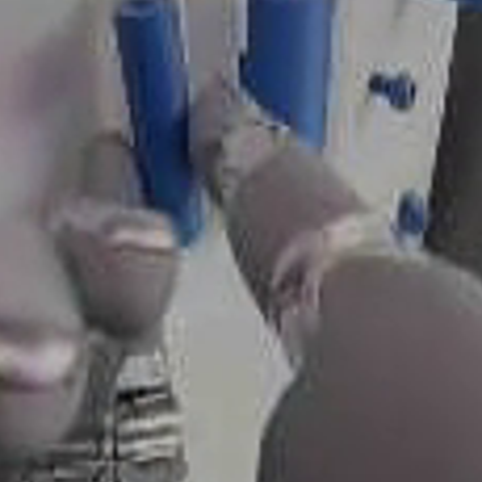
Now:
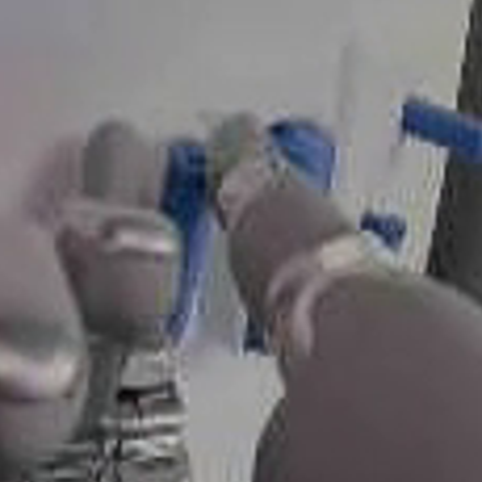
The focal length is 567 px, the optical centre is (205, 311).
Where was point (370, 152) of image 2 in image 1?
[374, 9]
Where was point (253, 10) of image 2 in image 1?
out of view
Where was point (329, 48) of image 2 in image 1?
out of view
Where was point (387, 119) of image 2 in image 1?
out of view
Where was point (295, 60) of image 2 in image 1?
out of view
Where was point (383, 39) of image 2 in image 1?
out of view
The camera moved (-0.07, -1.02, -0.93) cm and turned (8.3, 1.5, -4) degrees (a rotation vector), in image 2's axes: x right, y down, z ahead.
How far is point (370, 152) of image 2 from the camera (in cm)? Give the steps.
Same point in image 1: (374, 9)
Lens distortion: too large to triangulate
Estimated depth ≈ 25.6 cm
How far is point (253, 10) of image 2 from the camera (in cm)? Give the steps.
Same point in image 1: out of view, so can't triangulate
Estimated depth ≈ 17.3 cm
